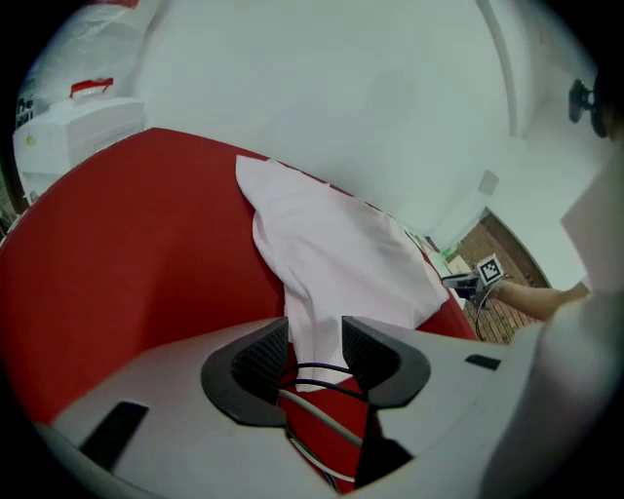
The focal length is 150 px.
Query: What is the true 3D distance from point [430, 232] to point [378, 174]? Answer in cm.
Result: 96.1
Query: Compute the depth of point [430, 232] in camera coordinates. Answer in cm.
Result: 115.0
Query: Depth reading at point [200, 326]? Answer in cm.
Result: 8.4
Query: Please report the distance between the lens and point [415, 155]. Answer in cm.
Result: 56.3
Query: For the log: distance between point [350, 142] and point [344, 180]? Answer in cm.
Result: 15.8
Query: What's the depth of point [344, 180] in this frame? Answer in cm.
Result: 59.1
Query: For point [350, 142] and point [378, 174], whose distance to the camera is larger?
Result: point [378, 174]
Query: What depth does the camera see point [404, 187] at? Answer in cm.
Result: 69.5
